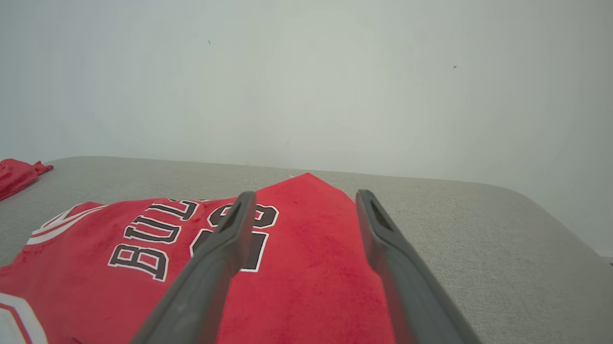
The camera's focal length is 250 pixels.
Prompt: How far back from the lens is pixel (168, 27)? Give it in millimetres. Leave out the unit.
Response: 643

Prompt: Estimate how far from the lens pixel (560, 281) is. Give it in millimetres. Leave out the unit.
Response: 243

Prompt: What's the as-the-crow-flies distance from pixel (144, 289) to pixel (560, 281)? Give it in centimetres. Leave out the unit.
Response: 42.2

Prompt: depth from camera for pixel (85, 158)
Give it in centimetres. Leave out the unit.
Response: 60.2

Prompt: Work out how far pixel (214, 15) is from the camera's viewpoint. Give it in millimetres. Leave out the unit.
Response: 615

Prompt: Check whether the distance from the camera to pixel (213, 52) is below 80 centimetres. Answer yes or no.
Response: Yes

